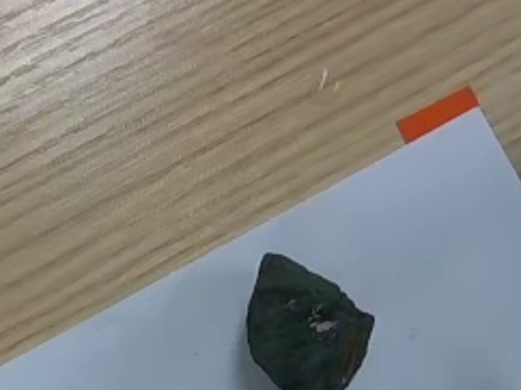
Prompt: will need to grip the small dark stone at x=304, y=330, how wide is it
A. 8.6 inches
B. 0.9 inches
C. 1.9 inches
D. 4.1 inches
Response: B

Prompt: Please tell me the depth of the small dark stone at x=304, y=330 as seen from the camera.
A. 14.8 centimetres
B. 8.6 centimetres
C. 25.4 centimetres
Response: A

